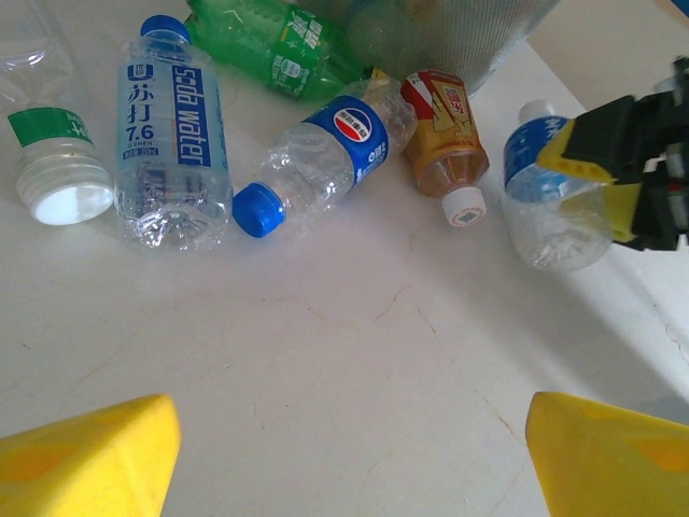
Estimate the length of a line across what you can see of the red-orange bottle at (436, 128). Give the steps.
Actual size ≈ 13.2 cm
Endpoints: (418, 73), (469, 224)
Size in the image = √((469 − 418)² + (224 − 73)²) = 159 px
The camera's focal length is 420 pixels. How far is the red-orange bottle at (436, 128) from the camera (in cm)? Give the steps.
Distance from the camera = focal length × actual size / size in the image = 420 × 13.2 / 159 = 34.9 cm
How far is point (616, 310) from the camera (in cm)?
38.4
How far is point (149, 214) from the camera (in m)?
0.21
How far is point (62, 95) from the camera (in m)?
0.22
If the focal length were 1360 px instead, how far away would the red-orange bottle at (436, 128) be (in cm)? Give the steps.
Distance from the camera = focal length × actual size / size in the image = 1360 × 13.2 / 159 = 112.9 cm
